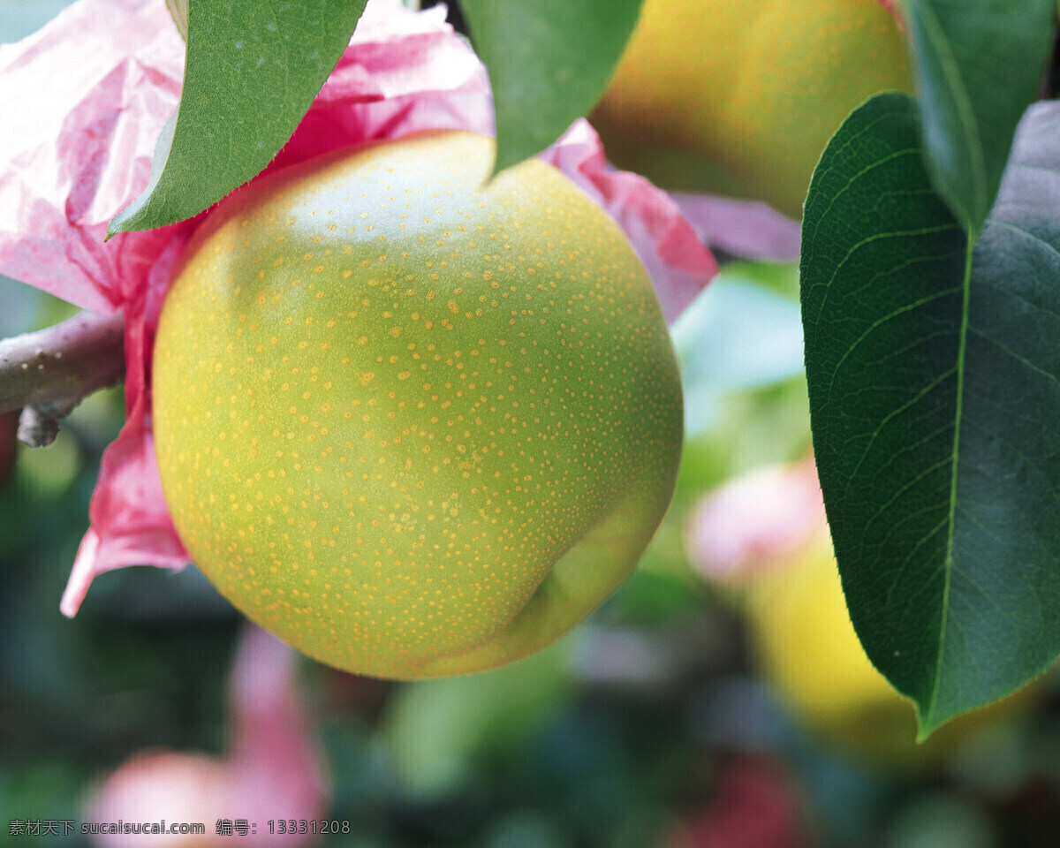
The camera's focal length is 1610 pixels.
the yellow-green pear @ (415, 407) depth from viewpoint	24.9 cm
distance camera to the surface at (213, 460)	25.7 cm
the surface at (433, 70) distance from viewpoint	28.1 cm
